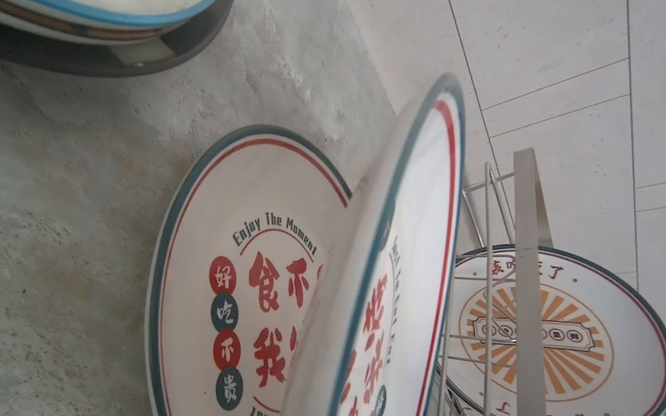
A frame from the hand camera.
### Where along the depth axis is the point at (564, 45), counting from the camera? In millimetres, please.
Somewhere near 444 mm.

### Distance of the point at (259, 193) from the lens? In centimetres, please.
Close to 20.1 cm.

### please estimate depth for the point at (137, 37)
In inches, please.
Depth: 5.1 in.

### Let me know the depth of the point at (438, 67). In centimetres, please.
I'd estimate 47.2 cm.

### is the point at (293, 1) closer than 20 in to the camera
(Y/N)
Y.

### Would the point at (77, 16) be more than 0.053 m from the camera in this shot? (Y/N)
Y.

